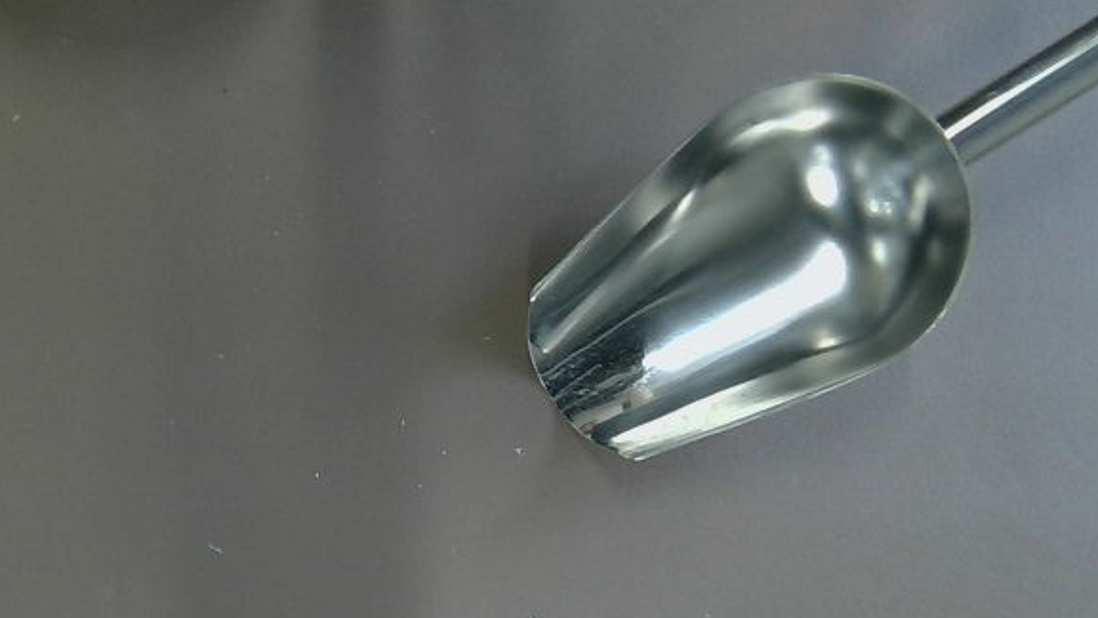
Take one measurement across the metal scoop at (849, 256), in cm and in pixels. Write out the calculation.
Real size ≈ 9.4 cm
Edge pixels: (776, 89), (892, 354)
Size in pixels = √((892 − 776)² + (354 − 89)²) = 289 px
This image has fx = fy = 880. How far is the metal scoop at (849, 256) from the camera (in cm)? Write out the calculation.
Distance from the camera = focal length × real size / size in pixels = 880 × 9.4 / 289 = 28.6 cm
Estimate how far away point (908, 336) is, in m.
0.29
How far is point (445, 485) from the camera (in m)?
0.32
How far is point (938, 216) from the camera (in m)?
0.28
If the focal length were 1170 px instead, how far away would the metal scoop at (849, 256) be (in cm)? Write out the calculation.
Distance from the camera = focal length × real size / size in pixels = 1170 × 9.4 / 289 = 38.1 cm
